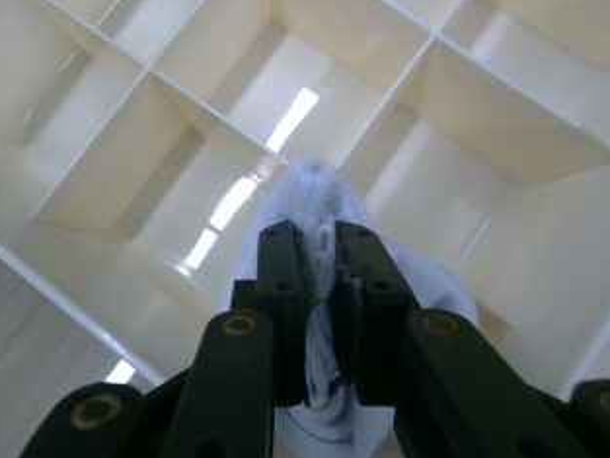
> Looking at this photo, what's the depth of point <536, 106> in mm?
126 millimeters.
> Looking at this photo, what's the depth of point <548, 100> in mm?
173 millimeters.
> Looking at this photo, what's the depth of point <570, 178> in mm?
146 millimeters.
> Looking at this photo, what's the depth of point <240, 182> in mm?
169 millimeters.
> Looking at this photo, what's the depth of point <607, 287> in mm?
95 millimeters.
